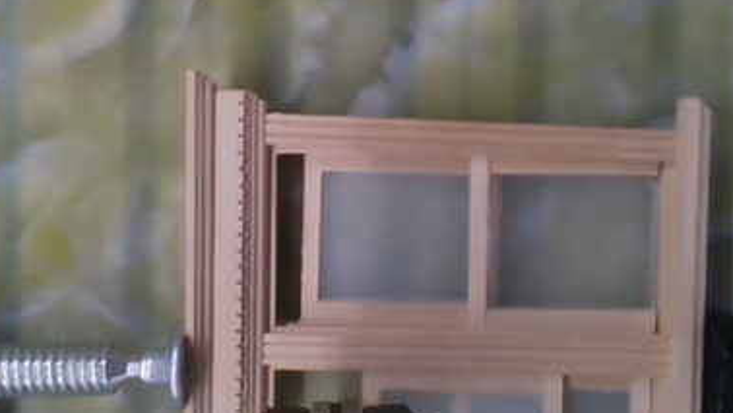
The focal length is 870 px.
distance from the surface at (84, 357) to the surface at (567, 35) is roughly 16.9 cm
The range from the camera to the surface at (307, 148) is 25.2 cm.
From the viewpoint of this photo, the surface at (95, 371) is 24.1 cm away.
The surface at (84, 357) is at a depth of 24.2 cm.
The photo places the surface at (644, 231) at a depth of 27.1 cm.
